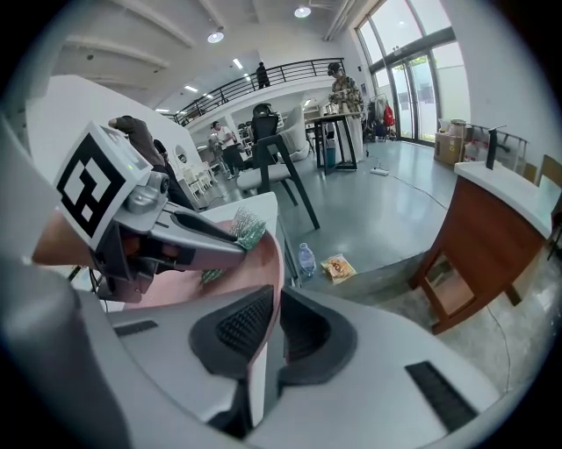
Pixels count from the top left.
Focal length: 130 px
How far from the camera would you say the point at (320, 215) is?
103.0 cm
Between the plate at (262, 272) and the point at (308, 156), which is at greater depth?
The point at (308, 156)
